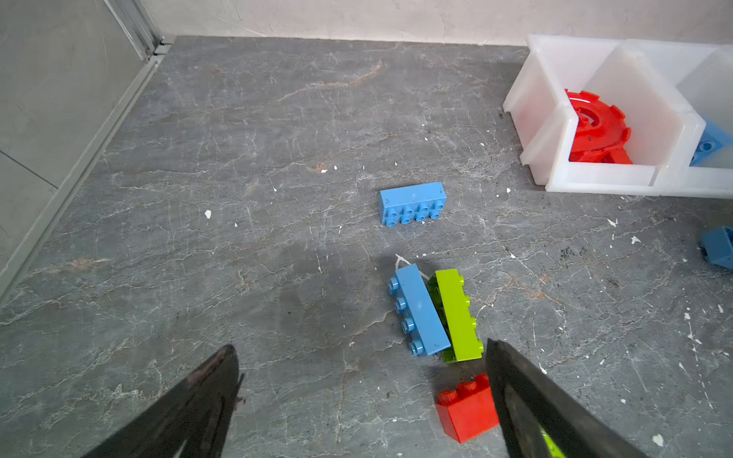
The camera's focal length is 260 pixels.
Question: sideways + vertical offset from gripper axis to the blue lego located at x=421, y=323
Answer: 43 mm to the right, 68 mm down

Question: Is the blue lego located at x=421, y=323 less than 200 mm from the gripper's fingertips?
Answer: Yes

